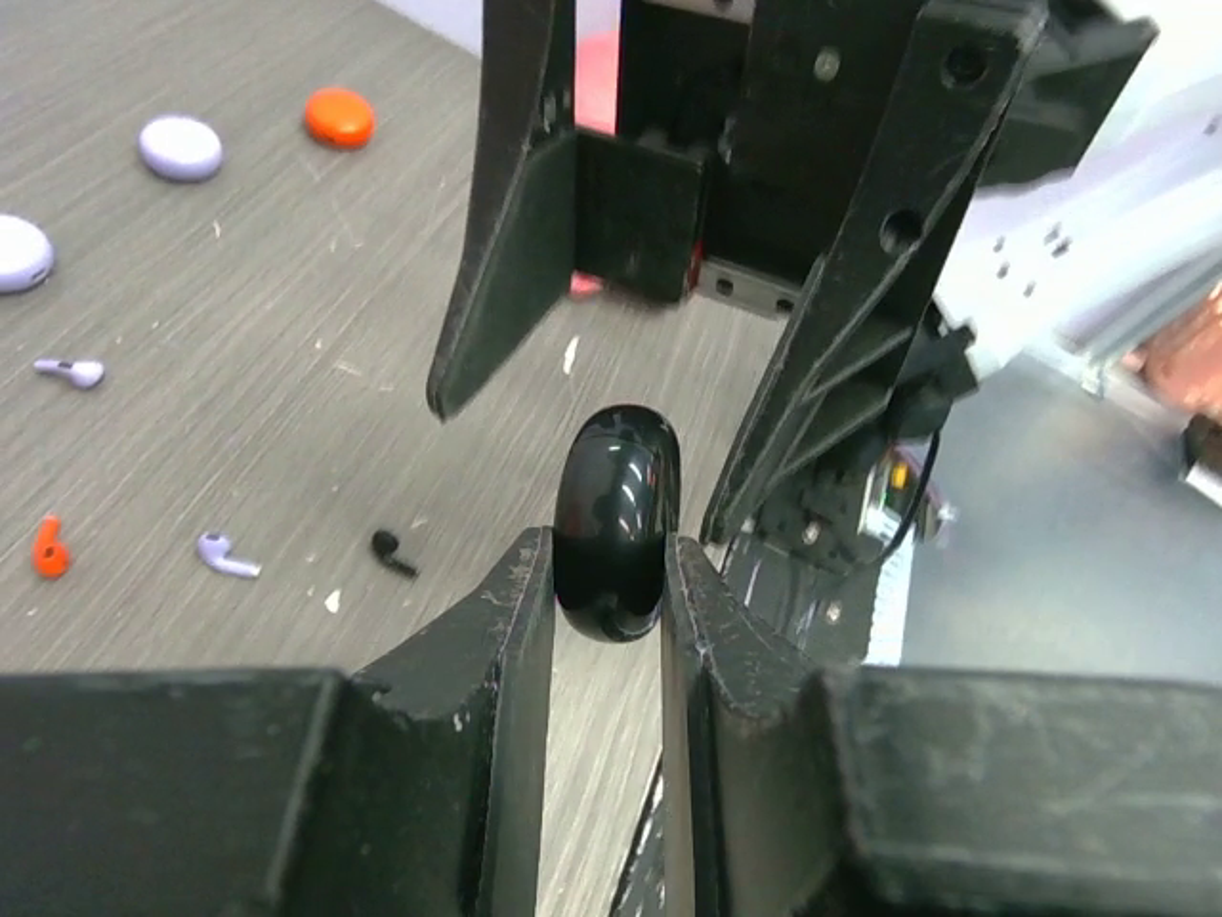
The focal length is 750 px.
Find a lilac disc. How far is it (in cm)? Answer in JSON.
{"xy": [180, 148], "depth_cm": 48.8}
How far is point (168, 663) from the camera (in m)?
0.347
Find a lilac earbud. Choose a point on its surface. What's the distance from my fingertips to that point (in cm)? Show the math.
Where the fingertips would meet: pixel (599, 546), depth: about 14.9 cm
Lilac earbud: pixel (214, 549), depth: about 37.2 cm
Ahead = object depth - fingertip depth = 37.2 - 14.9 = 22.3 cm
Right of the fingertips: about -19.6 cm
Down from the fingertips: about 2.7 cm
Straight-line distance = sqrt(ahead^2 + right^2 + down^2) = sqrt(22.3^2 + (-19.6)^2 + 2.7^2) = 29.8 cm
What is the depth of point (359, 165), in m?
0.561
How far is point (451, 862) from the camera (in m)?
0.064
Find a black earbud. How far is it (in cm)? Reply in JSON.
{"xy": [384, 543], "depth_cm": 40.5}
